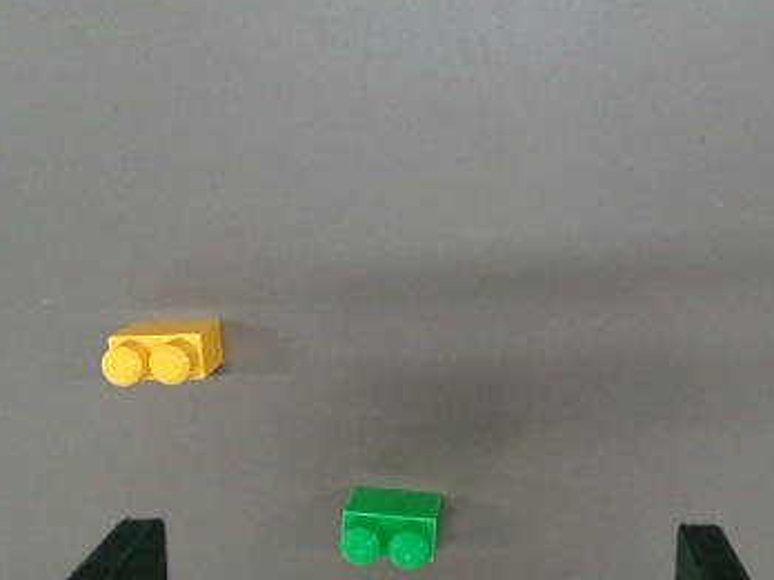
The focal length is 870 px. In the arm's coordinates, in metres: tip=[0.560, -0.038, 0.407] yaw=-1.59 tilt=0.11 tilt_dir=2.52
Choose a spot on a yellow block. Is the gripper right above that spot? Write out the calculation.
Yellow block: pixel (174, 352)
Spot straight below the gripper: (502, 201)
Gap right in the image: about -0.207 m
Gap up in the image: about -0.087 m
Image right, in the arm's axes = (cos(yaw), sin(yaw)) = (cos(-1.59), sin(-1.59)) = (-0.019, -1.000)
Image up, in the arm's axes = (-sin(yaw), cos(yaw)) = (1.000, -0.019)
Move = gap right * image right + gap up * image up = -0.207 * (-0.019, -1.000) + (-0.087) * (1.000, -0.019) = (-0.083, 0.209) m
Target = tip + move = (0.560, -0.038) + (-0.083, 0.209) = (0.477, 0.171) m
Length of the move = sqrt((-0.083)^2 + 0.209^2) = 0.225 m
Lined up (within 0.02 m)? 0.225 >= 0.02, so no
